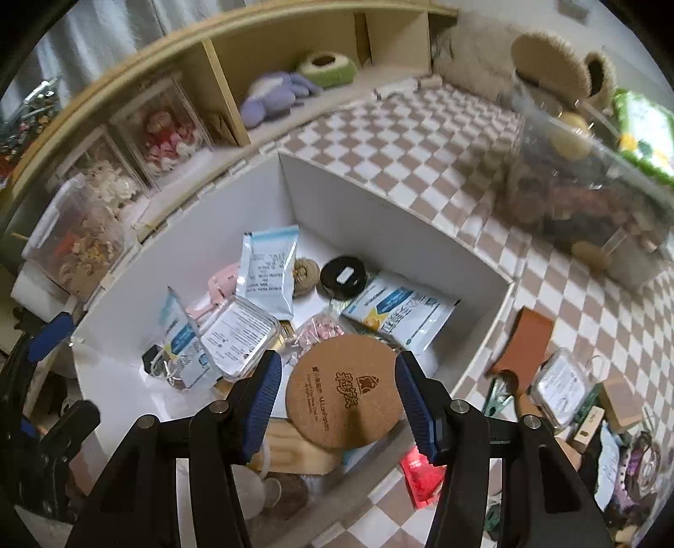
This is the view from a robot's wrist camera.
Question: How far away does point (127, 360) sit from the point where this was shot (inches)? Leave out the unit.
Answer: 8.4

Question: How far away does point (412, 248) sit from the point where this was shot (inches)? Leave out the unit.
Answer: 8.1

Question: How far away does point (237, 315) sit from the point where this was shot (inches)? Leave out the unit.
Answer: 8.6

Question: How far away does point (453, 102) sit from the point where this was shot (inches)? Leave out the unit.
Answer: 19.0

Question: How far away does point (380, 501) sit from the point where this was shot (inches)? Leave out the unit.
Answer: 6.2

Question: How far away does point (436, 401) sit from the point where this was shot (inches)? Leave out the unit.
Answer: 3.0

